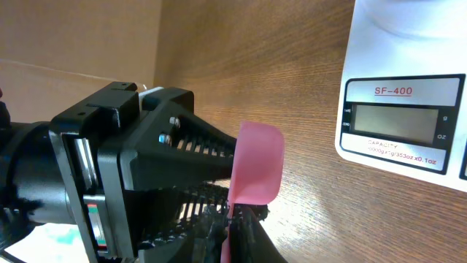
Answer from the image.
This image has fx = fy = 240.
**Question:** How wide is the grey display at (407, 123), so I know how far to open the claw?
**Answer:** 1.9 centimeters

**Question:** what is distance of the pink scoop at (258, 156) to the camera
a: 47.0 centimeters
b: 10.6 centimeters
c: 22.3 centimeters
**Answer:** b: 10.6 centimeters

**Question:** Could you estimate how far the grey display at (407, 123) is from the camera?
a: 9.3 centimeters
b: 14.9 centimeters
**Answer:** b: 14.9 centimeters

